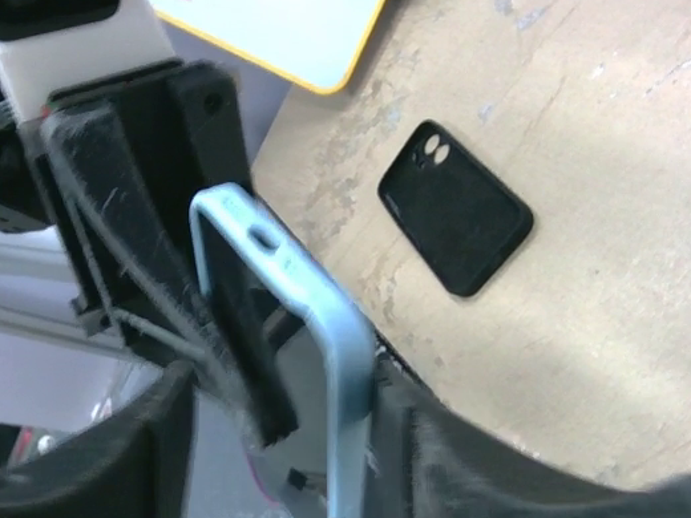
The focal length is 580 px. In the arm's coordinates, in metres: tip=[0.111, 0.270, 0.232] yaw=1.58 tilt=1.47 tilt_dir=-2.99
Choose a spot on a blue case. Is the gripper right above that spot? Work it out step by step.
Blue case: at (281, 263)
Spot straight below the gripper: (688, 478)
Gap right in the image ≈ 0.018 m, ignoring height (the point only appears left of the landing spot because of the viewpoint)
Gap up in the image ≈ 0.019 m
Image right, in the arm's axes = (cos(yaw), sin(yaw)) = (cos(1.58), sin(1.58)) = (-0.009, 1.000)
Image up, in the arm's axes = (-sin(yaw), cos(yaw)) = (-1.000, -0.009)
Move = gap right · image right + gap up · image up = 0.018 · (-0.009, 1.000) + 0.019 · (-1.000, -0.009) = (-0.019, 0.018) m
Target = tip + move = (0.111, 0.270) + (-0.019, 0.018) = (0.092, 0.288) m
Length of the move = √((-0.019)² + 0.018²) = 0.026 m
Lined up (within 0.02 m)? 0.026 ≥ 0.02, so no
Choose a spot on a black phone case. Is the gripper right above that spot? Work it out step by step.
Black phone case: at (464, 221)
Spot straight below the gripper: (688, 478)
Gap right in the image ≈ -0.084 m
Gap up in the image ≈ 0.193 m
Image right, in the arm's axes = (cos(yaw), sin(yaw)) = (cos(1.58), sin(1.58)) = (-0.009, 1.000)
Image up, in the arm's axes = (-sin(yaw), cos(yaw)) = (-1.000, -0.009)
Move = gap right · image right + gap up · image up = -0.084 · (-0.009, 1.000) + 0.193 · (-1.000, -0.009) = (-0.192, -0.086) m
Target = tip + move = (0.111, 0.270) + (-0.192, -0.086) = (-0.081, 0.184) m
Length of the move = √((-0.192)² + (-0.086)²) = 0.210 m
Lined up (within 0.02 m)? 0.210 ≥ 0.02, so no
